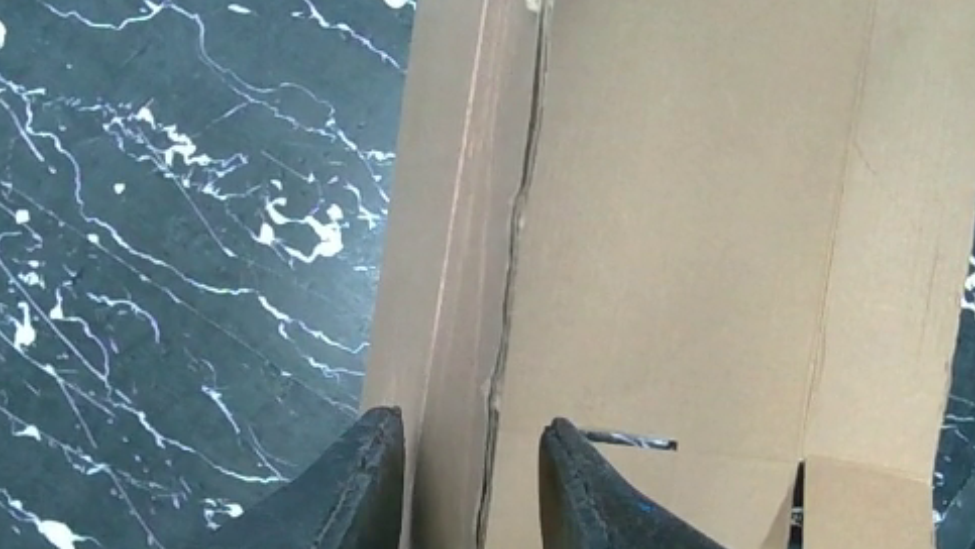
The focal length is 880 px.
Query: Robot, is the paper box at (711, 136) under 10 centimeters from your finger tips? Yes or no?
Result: No
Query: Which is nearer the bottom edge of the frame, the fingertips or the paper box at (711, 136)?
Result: The fingertips
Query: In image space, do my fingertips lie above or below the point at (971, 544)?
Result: Above
